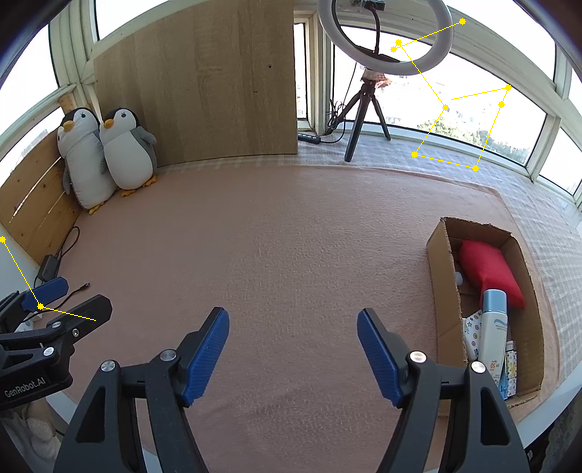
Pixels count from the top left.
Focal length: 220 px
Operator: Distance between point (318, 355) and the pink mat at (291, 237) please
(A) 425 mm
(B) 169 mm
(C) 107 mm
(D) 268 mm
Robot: B
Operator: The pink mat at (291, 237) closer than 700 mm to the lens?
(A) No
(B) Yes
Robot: B
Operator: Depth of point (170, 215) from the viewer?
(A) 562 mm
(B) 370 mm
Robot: B
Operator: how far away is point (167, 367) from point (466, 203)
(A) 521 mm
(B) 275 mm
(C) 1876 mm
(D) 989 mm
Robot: A
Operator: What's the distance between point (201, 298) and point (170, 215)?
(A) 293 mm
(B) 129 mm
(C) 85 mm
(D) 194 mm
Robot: D
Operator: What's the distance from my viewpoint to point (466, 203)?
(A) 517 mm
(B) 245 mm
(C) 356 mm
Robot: C
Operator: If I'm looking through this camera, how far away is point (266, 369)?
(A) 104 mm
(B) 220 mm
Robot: B
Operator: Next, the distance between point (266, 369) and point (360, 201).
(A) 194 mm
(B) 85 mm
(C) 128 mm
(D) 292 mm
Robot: D
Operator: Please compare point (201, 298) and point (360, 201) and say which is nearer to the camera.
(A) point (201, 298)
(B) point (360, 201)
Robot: A
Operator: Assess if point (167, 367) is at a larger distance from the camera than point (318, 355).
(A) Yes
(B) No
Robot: B
